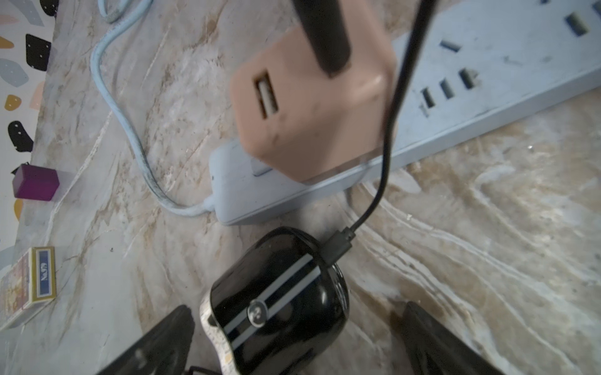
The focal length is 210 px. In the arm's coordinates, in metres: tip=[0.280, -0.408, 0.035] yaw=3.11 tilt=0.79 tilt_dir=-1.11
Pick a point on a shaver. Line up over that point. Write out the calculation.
Shaver: pixel (276, 302)
Going straight down, the gripper lands at: (297, 314)
Gap right in the image ≈ -0.003 m
Gap up in the image ≈ 0.007 m
Image right, in the arm's axes = (cos(yaw), sin(yaw)) = (cos(3.11), sin(3.11)) = (-1.000, 0.032)
Image up, in the arm's axes = (-sin(yaw), cos(yaw)) = (-0.032, -1.000)
Move = gap right · image right + gap up · image up = -0.003 · (-1.000, 0.032) + 0.007 · (-0.032, -1.000) = (0.003, -0.007) m
Goal = tip + move = (0.280, -0.408) + (0.003, -0.007) = (0.283, -0.415) m
Distance to move = √(0.003² + (-0.007)²) = 0.008 m
Lined up before moving (within 0.02 m)? 0.008 < 0.02, so yes
